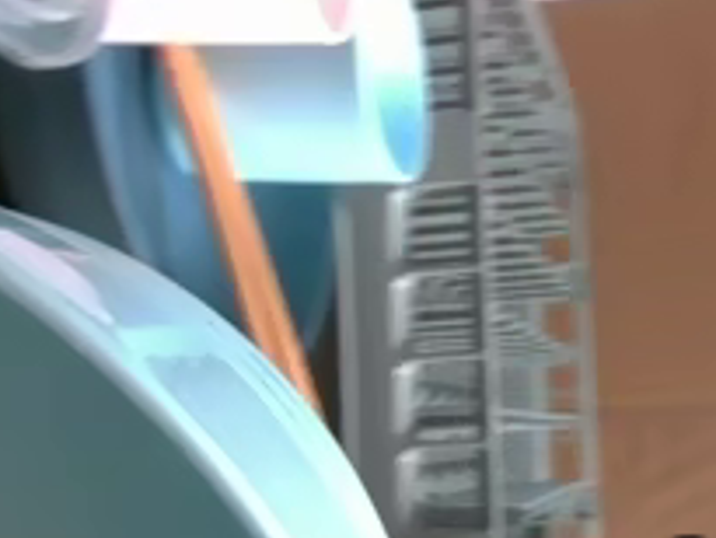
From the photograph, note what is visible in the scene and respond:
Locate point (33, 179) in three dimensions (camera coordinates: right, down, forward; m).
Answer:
(-0.083, -0.022, 0.300)

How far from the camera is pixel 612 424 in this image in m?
1.07

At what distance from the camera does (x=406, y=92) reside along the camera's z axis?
17.19 inches

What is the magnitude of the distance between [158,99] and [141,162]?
0.03 m

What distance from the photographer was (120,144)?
38.1cm

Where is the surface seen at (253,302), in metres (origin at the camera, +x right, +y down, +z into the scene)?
(-0.034, 0.012, 0.374)

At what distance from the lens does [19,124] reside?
0.974 feet

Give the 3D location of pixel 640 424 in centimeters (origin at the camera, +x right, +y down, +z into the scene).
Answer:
(27.0, 14.9, 106.3)

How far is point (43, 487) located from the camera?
0.13 m

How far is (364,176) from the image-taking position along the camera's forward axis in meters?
0.41

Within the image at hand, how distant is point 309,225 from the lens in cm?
45.0

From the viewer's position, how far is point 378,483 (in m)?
0.50

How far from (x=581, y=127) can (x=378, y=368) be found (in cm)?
67.4

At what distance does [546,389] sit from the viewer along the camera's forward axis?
956mm

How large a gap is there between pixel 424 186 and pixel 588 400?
1.643 ft
